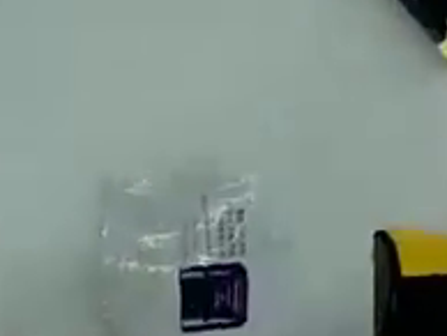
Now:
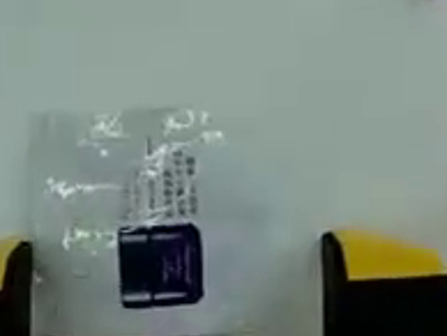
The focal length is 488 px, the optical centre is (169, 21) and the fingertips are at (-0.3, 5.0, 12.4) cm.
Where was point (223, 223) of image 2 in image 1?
[261, 256]
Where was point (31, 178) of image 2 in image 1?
[97, 221]
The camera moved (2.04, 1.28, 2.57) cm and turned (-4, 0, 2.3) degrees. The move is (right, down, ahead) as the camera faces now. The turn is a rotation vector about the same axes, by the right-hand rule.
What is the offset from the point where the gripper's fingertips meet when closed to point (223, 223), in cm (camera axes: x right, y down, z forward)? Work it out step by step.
In image 1: (261, 256)
Lens distortion: too large to triangulate
Estimated depth ≈ 12.7 cm
Right of the camera ≈ 1.5 cm
Down from the camera ≈ 5.6 cm
From the fingertips = (right, down, depth) - fingertips = (1.5, 5.6, 12.7) - (-0.3, 5.0, 12.4) = (1.8, 0.6, 0.3) cm
Would closing now pinch that exact spot? yes
